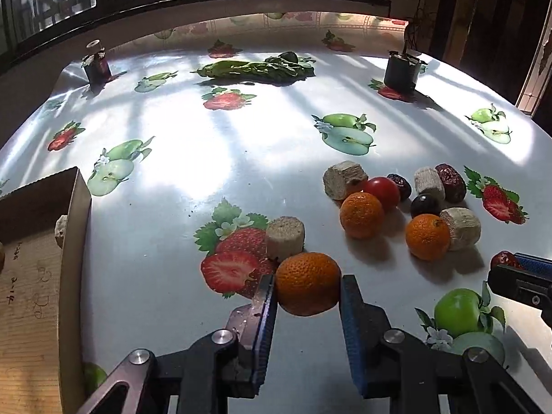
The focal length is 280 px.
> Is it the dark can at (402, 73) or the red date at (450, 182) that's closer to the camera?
the red date
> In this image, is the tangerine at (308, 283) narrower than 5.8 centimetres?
yes
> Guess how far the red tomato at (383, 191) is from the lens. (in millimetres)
215 millimetres
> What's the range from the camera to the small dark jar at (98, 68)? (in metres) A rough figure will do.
0.42 metres
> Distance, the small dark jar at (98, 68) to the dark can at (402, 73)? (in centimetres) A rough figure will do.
61 centimetres
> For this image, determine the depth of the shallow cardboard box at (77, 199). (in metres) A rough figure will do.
0.18 metres
